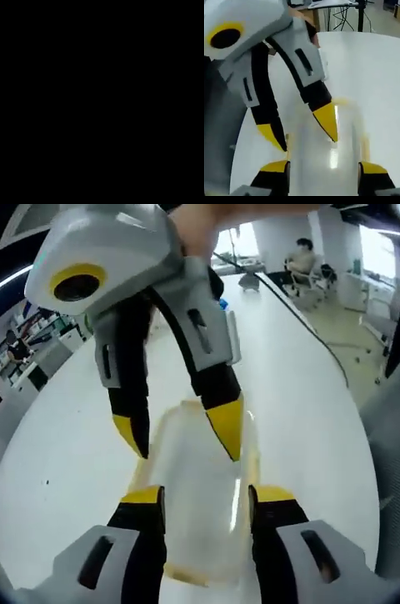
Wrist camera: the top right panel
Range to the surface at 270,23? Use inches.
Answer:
The estimated depth of the surface at 270,23 from the camera is 2.8 in.
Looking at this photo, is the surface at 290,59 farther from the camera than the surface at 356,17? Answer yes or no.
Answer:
no
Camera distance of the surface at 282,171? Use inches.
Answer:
The surface at 282,171 is at a depth of 3.3 in.
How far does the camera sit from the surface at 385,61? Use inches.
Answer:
In this image, the depth of the surface at 385,61 is roughly 12.5 in.
